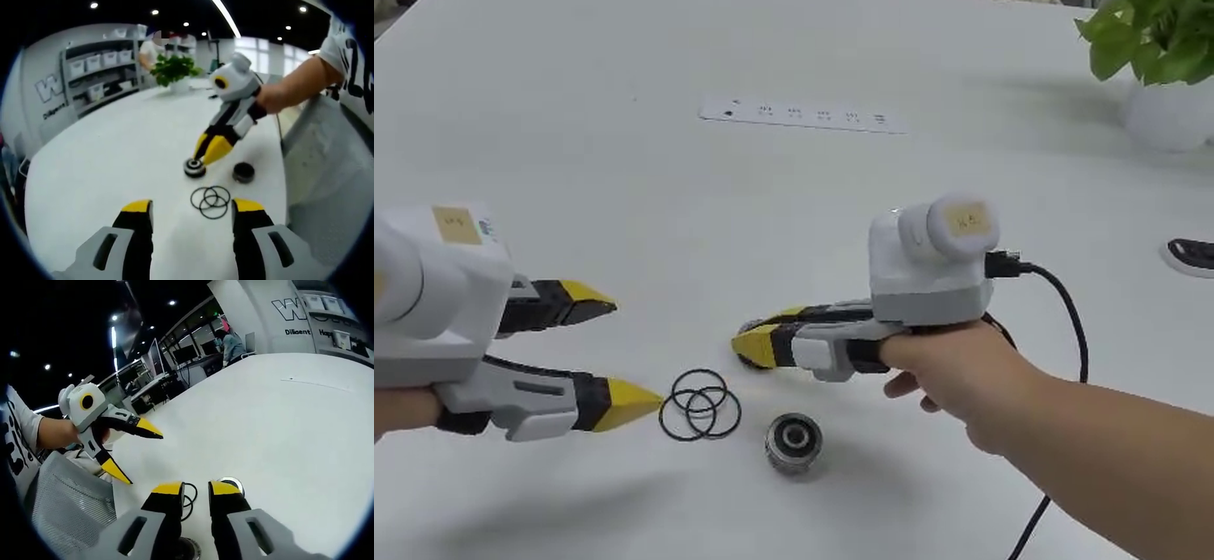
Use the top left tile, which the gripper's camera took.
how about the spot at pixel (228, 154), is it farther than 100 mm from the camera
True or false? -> True
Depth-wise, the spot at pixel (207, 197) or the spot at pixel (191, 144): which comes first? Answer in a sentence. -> In the depth comparison of the spot at pixel (207, 197) and the spot at pixel (191, 144), the closer one is the spot at pixel (207, 197).
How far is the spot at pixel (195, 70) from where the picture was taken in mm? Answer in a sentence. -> The estimated depth of the spot at pixel (195, 70) from the camera is 737 mm.
